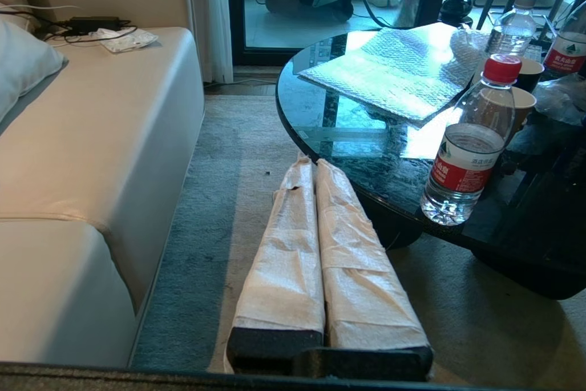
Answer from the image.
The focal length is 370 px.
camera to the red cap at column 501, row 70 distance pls Approx. 14 inches.
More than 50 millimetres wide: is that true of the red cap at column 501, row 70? No.
